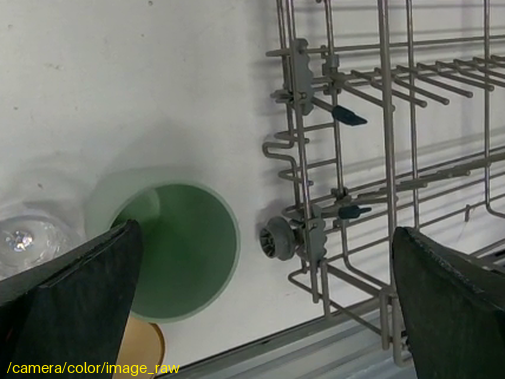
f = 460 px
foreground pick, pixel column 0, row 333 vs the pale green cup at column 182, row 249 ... pixel column 0, row 333
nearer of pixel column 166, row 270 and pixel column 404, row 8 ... pixel column 166, row 270
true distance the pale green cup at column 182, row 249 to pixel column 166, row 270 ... 17 millimetres
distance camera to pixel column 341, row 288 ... 454 millimetres
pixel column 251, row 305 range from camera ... 405 millimetres
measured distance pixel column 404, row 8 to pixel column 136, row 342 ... 361 millimetres
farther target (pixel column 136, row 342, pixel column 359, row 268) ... pixel column 359, row 268
